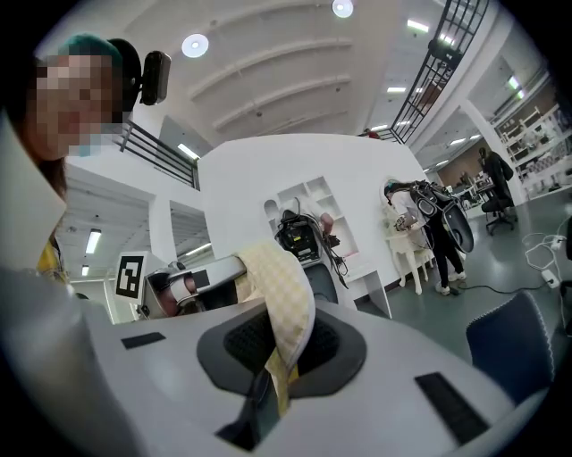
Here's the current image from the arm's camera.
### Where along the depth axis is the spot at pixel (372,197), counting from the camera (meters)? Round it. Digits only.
1.74

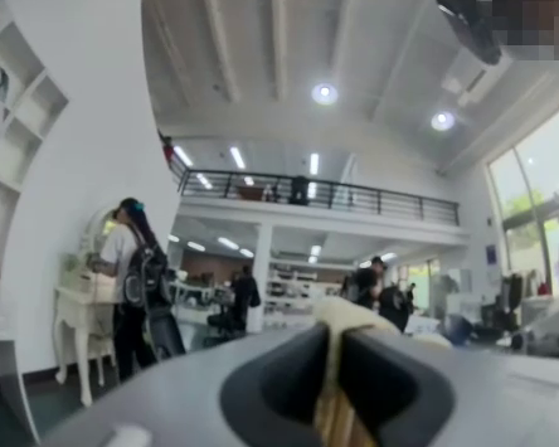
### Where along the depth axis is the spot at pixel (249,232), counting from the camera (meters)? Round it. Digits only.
5.45

